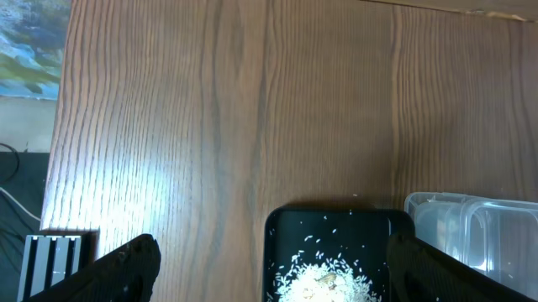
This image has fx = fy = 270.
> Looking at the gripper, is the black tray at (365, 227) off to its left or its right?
right
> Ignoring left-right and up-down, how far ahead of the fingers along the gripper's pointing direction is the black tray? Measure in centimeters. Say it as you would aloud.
twenty-two centimetres
